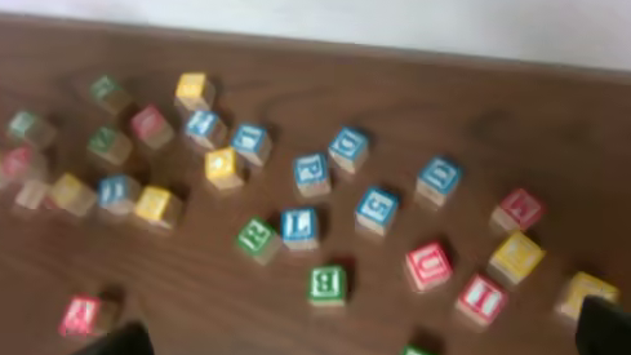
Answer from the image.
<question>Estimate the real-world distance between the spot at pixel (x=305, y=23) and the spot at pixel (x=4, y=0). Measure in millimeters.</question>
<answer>464</answer>
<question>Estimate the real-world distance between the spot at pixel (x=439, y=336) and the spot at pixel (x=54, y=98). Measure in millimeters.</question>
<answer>547</answer>
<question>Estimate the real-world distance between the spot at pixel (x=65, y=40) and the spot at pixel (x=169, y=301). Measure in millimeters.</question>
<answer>416</answer>
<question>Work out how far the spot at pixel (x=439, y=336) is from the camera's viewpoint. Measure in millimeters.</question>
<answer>353</answer>
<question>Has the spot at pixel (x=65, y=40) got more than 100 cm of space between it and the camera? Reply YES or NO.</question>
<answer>NO</answer>
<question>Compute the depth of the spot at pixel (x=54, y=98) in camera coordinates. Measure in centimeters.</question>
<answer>56.8</answer>
